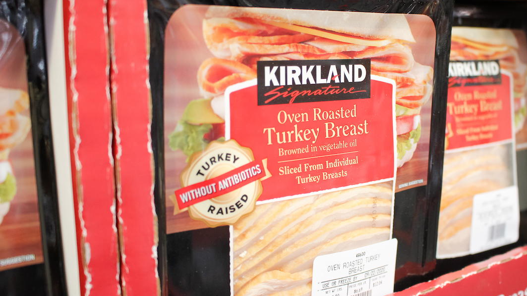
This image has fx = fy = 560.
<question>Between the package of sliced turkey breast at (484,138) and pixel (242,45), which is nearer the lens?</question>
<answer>Pixel (242,45)</answer>
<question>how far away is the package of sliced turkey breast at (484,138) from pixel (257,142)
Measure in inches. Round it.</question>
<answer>11 in</answer>
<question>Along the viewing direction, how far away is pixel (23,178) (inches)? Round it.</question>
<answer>14 in</answer>
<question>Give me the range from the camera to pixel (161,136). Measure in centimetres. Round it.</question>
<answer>34 cm</answer>
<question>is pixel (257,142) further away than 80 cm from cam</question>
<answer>No</answer>
